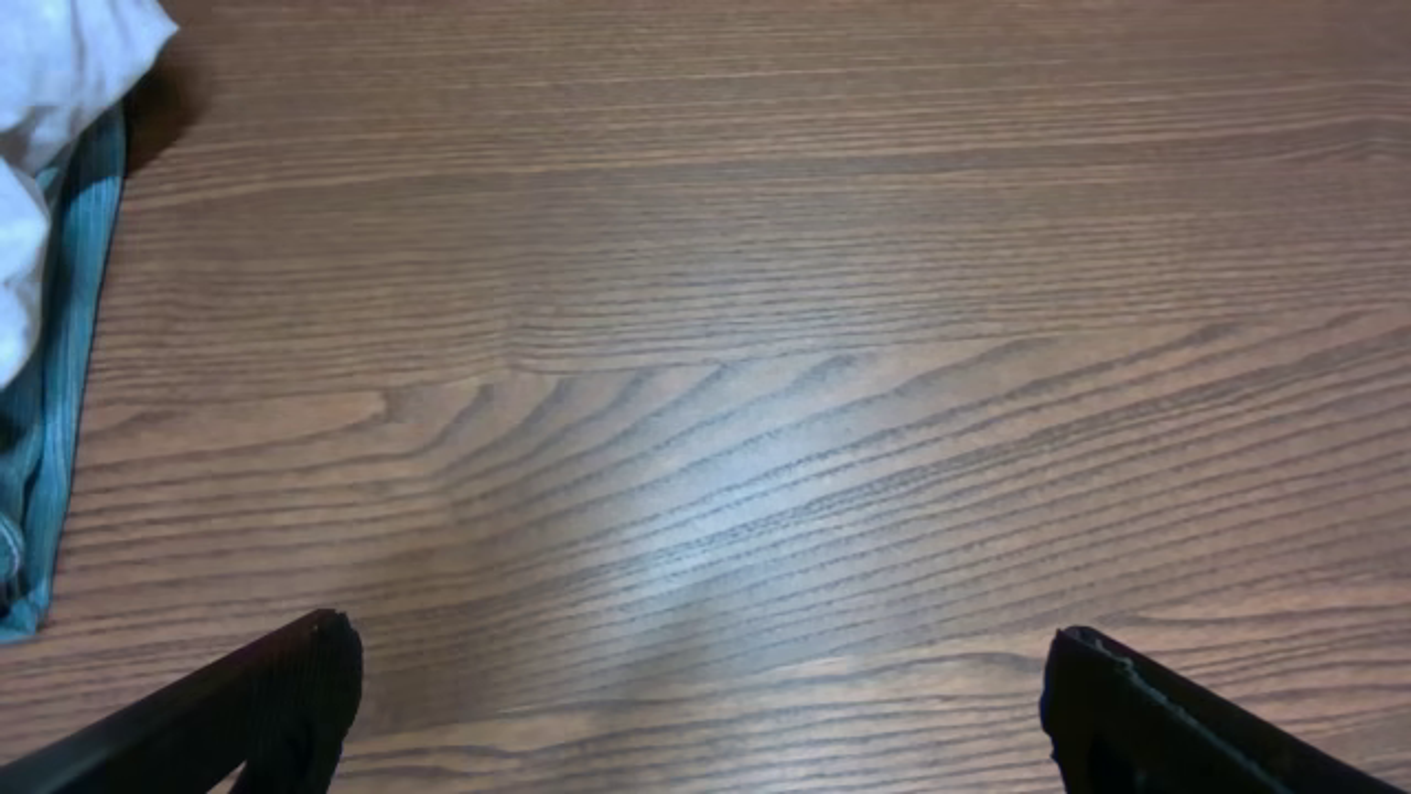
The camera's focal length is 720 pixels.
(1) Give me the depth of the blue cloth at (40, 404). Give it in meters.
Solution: 0.245
